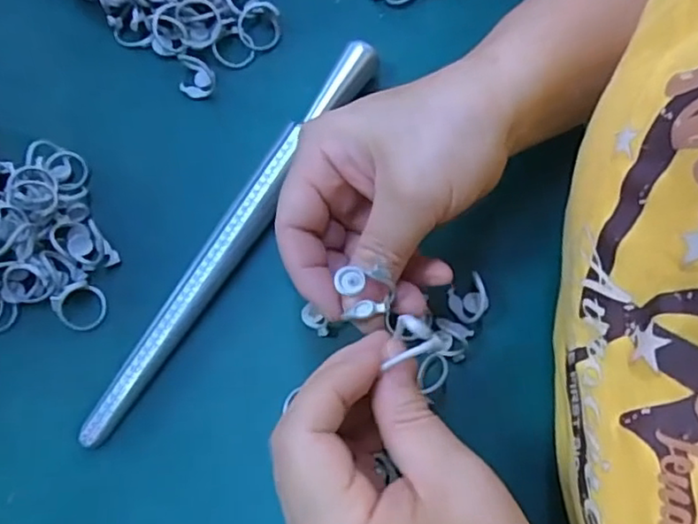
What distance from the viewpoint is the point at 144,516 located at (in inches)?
10.72

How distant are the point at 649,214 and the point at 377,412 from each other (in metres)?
0.109

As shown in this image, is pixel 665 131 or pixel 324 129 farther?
pixel 324 129

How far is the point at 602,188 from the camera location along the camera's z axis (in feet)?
0.702

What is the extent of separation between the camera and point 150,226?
1.043ft

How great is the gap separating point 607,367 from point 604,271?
3.2 cm

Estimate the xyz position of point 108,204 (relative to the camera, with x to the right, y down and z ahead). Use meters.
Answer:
(-0.127, -0.031, 0.321)

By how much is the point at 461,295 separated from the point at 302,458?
146 mm

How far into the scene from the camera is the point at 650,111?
7.70 inches

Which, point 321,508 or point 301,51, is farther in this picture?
point 301,51

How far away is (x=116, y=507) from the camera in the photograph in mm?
273

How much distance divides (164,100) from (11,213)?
0.342ft

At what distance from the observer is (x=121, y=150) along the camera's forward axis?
13.15 inches

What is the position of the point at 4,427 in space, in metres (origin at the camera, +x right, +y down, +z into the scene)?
(-0.162, 0.078, 0.287)

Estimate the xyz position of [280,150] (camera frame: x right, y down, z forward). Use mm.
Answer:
(-35, -56, 310)

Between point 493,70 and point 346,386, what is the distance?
133mm

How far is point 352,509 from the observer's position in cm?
17.3

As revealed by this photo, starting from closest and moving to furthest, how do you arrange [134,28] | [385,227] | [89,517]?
1. [385,227]
2. [89,517]
3. [134,28]

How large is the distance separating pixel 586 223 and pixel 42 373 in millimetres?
256

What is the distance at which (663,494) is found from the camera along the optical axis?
0.163 meters

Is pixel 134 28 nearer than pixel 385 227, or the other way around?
pixel 385 227

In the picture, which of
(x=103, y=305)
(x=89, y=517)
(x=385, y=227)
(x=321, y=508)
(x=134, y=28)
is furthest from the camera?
(x=134, y=28)

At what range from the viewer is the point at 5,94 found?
1.147 feet
